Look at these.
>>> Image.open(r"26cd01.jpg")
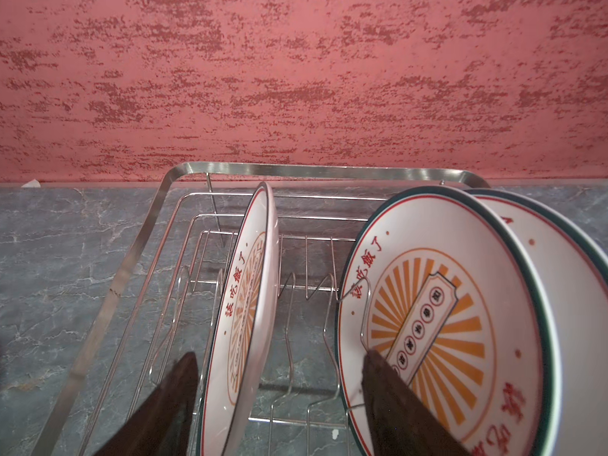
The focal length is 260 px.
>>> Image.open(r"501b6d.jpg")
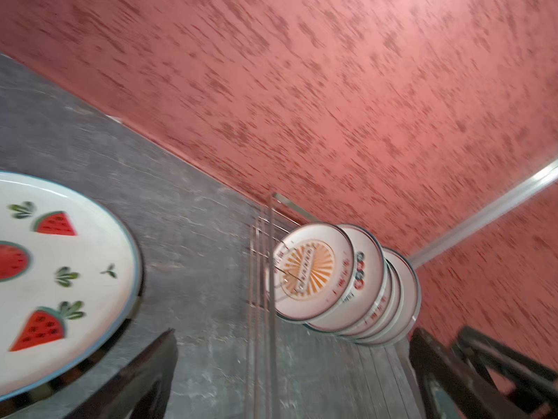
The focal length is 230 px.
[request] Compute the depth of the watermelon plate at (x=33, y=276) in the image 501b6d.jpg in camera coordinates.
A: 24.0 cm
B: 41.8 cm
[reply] A
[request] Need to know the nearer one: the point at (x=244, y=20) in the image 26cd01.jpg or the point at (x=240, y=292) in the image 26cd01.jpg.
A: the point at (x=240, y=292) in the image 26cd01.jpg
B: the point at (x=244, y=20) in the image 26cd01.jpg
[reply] A
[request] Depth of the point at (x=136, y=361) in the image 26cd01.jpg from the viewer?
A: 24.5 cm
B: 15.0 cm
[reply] A
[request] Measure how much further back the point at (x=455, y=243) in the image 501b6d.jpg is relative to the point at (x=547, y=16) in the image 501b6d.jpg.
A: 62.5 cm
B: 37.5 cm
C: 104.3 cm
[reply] B
